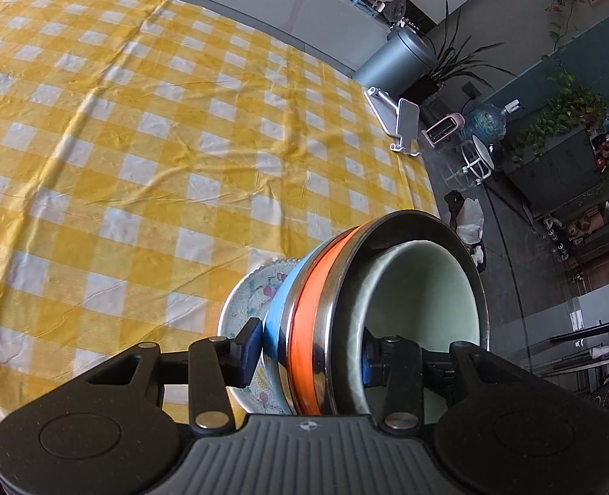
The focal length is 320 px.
Depth of the yellow checked tablecloth @ (133, 133) from the viewer (millimeters)? Tell me briefly.
Roughly 257 mm.
Estimate the distance between the camera and the pale green bowl @ (427, 293). I need it in millimeters. Tell me briefly.
The camera is 168 mm from the pale green bowl @ (427, 293).
How far from the camera would you say the phone stand @ (401, 124) is (millimeters)? Tell me briefly.
507 mm from the camera.
If I drew a straight line from the pale green bowl @ (427, 293) to pixel (301, 40), how long would it be (millimeters)? Tell me briefly.
Somewhere around 1611 mm.
Along the viewing direction, how far away is the flowered plate @ (245, 301) (millimeters)? Tell me briefly.
Approximately 246 mm.
